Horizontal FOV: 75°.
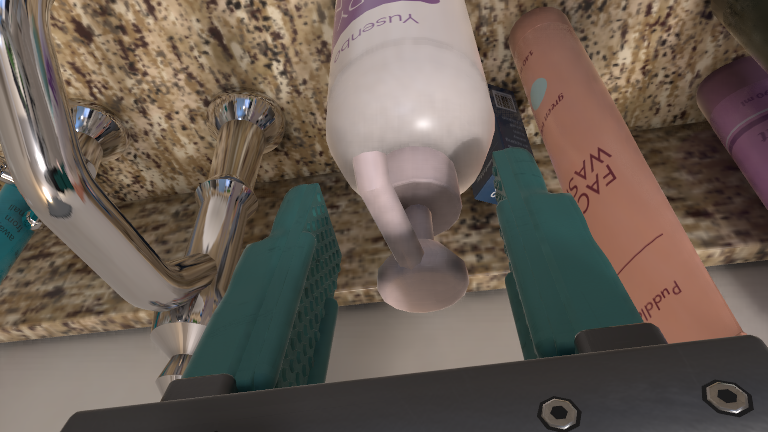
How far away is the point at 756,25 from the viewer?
26.0 cm

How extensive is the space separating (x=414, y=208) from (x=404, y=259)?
3.0cm

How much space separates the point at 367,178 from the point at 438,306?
0.052 metres

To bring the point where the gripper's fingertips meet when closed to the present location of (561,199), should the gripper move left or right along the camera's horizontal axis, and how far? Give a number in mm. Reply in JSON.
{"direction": "right", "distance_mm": 31}

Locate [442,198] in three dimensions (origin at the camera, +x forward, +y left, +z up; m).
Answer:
(0.155, -0.018, 0.005)

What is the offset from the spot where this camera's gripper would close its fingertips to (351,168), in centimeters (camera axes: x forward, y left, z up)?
(2.0, 2.0, 1.4)

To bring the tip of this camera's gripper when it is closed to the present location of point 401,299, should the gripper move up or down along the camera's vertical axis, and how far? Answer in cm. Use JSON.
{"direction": "down", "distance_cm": 2.6}

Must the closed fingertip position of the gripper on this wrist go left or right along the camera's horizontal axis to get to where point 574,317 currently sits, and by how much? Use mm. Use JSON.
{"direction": "right", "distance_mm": 23}

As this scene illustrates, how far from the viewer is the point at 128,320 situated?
0.349 meters

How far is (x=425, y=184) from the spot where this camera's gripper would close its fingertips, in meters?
0.008

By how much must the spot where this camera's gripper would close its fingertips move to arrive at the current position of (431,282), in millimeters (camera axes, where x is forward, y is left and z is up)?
(-17, -4, -21)

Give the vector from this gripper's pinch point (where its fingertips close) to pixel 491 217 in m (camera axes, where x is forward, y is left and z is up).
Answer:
(0.192, -0.065, -0.004)

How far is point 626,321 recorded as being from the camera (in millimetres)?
79

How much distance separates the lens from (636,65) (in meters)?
0.336

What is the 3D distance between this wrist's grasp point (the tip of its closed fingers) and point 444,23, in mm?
74

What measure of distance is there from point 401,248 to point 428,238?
0.079ft

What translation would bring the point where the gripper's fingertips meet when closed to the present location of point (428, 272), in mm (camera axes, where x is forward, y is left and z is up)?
(-21, -3, -18)

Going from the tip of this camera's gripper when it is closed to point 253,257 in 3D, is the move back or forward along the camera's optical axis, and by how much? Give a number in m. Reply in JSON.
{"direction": "back", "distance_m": 0.034}

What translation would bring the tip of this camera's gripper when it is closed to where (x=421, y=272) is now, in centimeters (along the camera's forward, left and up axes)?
(-2.1, -0.1, -1.8)

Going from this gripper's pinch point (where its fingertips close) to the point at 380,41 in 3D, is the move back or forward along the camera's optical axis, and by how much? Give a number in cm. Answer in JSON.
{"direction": "forward", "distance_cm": 1.9}
